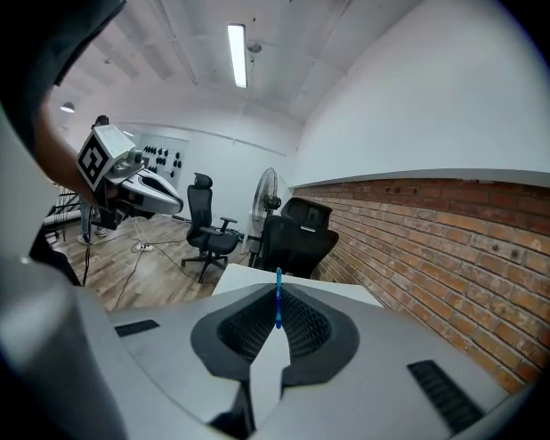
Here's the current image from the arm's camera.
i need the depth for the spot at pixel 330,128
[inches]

55.3 in.

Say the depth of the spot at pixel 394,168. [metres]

0.544 m.

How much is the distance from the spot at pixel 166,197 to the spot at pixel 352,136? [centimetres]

132.2 cm.

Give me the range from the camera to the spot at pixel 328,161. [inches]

51.3 in.

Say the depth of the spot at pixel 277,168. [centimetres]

285.5 cm.

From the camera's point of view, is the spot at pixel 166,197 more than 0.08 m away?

Yep.

